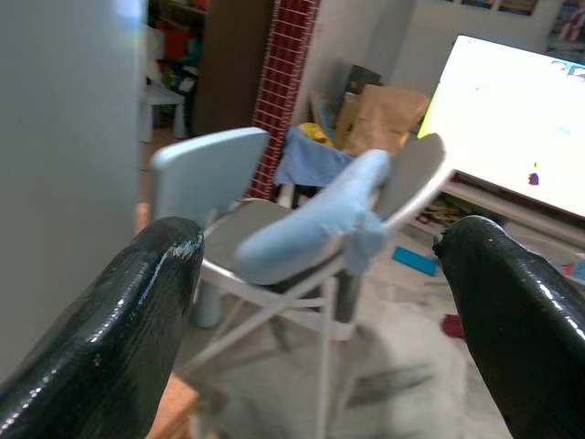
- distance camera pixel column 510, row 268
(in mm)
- 72 millimeters
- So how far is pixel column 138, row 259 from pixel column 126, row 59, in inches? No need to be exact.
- 17 inches
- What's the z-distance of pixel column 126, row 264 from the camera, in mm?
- 68 millimeters
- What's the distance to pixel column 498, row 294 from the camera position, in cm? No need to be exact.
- 7 centimeters
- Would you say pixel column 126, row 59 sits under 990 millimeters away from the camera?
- yes
